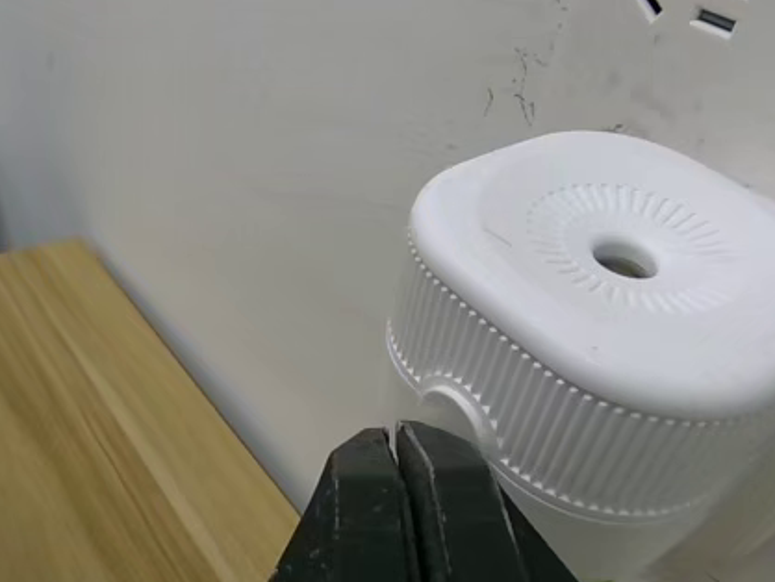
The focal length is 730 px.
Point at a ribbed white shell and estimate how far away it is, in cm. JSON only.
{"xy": [586, 455], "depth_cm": 8.5}
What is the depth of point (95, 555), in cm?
35.9
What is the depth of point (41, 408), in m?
0.435
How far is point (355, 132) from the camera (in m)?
0.252
